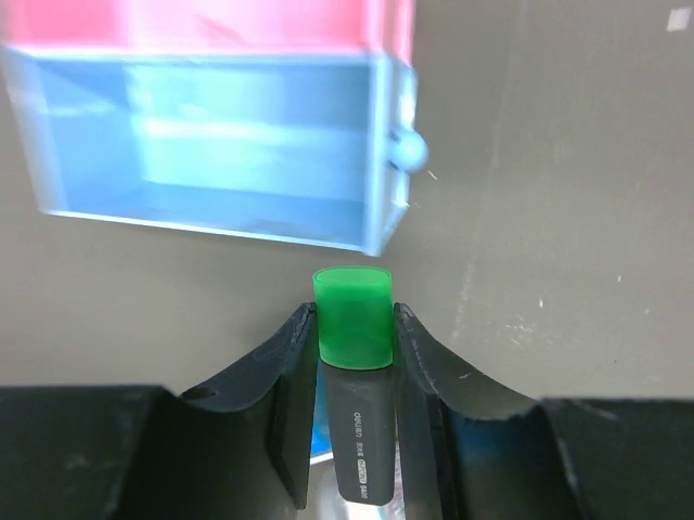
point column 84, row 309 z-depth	326 millimetres
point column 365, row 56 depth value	149 millimetres
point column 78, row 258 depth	312 millimetres
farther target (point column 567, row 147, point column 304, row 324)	point column 567, row 147
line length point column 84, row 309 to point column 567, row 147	350 millimetres
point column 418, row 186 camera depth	232 millimetres
